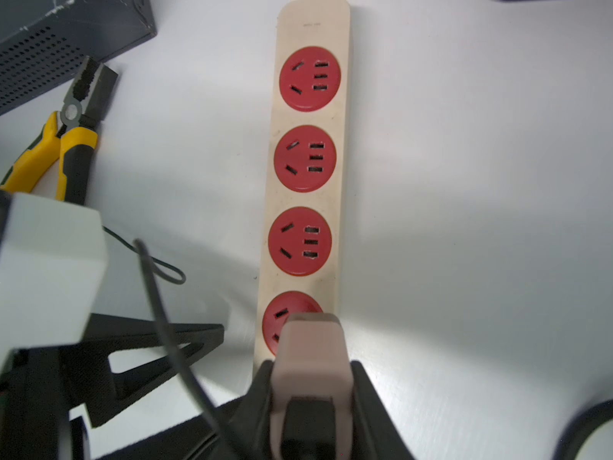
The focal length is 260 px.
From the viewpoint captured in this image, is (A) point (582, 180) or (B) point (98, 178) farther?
(B) point (98, 178)

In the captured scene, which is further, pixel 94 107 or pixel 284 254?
pixel 94 107

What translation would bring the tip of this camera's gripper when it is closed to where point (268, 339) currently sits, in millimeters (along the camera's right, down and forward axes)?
(-23, 8, 52)

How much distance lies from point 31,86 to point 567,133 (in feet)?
1.303

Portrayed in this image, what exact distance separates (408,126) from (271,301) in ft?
0.443

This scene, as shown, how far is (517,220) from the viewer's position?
152 millimetres

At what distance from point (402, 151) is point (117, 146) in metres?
0.222

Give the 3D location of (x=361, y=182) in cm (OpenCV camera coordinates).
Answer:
(3.7, -3.0, 17.1)

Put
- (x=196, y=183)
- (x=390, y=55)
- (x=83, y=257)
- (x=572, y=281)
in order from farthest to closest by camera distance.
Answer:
(x=196, y=183) > (x=390, y=55) > (x=572, y=281) > (x=83, y=257)

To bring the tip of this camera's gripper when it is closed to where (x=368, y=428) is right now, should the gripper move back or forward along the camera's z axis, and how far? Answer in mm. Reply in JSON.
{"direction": "back", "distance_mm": 30}

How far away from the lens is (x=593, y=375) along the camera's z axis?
0.460 ft

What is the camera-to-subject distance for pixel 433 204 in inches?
6.36

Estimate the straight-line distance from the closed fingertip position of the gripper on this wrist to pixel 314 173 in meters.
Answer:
0.094

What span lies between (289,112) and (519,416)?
0.693ft

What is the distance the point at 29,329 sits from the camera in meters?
0.063

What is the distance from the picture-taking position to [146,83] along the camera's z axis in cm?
21.0

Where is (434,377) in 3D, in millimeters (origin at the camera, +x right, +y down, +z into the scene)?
(78, 83, 156)

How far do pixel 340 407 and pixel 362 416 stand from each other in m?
0.011

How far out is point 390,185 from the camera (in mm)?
167

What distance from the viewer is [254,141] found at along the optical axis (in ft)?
0.618

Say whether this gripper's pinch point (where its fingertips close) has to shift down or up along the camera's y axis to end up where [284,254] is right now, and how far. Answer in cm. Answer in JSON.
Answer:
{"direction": "up", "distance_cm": 3.6}

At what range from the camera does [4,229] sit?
0.185ft

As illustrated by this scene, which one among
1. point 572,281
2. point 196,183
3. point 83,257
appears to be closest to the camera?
point 83,257

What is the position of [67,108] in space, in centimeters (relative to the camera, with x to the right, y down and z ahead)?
(-18.8, -8.9, 20.4)

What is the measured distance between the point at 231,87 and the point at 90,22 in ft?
0.354

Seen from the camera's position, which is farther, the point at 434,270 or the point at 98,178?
the point at 98,178

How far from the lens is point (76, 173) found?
0.670ft
